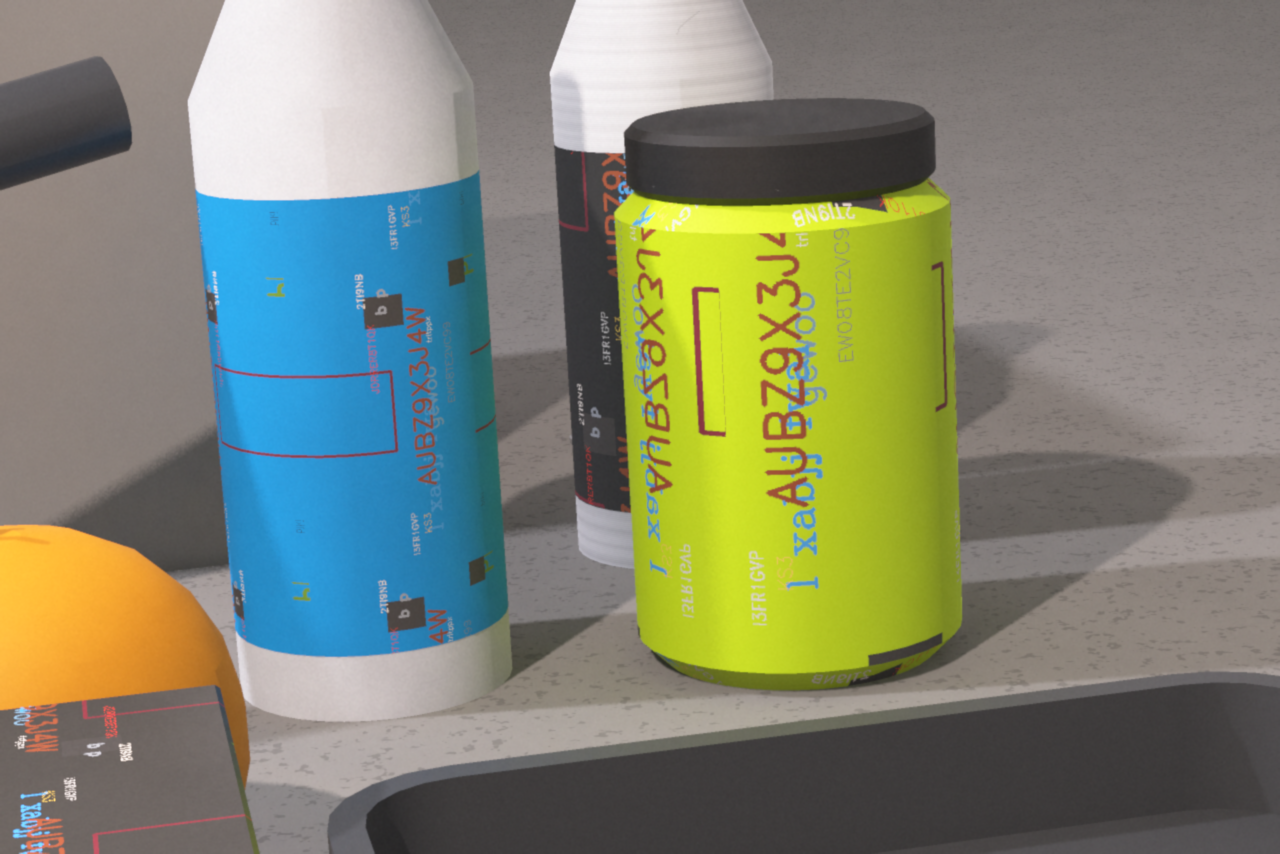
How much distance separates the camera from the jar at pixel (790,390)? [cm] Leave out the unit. 59.2
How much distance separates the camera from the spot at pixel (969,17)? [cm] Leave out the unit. 219.7
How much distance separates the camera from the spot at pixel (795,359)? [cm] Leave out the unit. 59.1
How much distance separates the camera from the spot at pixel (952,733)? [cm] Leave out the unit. 51.0
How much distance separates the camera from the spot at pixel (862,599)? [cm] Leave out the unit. 60.5
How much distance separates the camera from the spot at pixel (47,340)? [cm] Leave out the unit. 71.6
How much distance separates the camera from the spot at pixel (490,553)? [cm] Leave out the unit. 62.1
